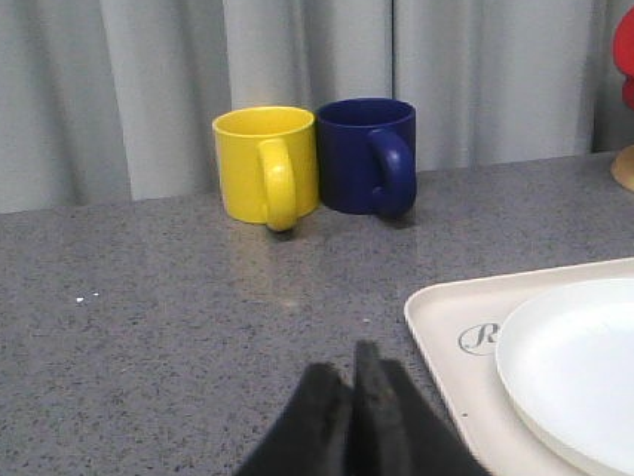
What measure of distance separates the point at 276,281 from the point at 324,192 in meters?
0.138

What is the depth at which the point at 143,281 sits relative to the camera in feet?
1.823

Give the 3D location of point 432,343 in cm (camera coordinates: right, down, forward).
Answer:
(7.2, 6.6, 45.1)

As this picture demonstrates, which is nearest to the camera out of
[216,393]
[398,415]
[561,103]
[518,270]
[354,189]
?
[398,415]

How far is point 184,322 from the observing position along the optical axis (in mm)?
496

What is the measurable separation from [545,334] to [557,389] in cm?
4.8

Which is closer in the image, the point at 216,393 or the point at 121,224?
the point at 216,393

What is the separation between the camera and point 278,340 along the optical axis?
1.534 feet

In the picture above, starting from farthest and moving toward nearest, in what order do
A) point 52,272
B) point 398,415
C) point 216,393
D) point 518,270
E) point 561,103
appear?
point 561,103 > point 52,272 > point 518,270 > point 216,393 > point 398,415

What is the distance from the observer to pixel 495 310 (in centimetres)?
47.8

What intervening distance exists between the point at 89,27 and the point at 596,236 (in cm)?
46.7

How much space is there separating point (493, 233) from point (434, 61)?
0.189m

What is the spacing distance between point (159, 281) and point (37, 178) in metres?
0.217

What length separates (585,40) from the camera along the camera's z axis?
681mm

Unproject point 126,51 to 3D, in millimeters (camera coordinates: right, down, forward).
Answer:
(-164, -162, 642)

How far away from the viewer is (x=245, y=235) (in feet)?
2.019

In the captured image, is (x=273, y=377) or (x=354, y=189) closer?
(x=273, y=377)

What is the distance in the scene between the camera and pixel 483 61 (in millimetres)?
697

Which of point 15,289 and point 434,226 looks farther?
point 434,226

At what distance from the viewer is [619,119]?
738 mm

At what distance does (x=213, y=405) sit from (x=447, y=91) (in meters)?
0.414

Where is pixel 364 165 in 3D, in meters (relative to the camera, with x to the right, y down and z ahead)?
(0.040, -0.061, 0.611)

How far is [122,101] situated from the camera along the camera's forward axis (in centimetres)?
66.4
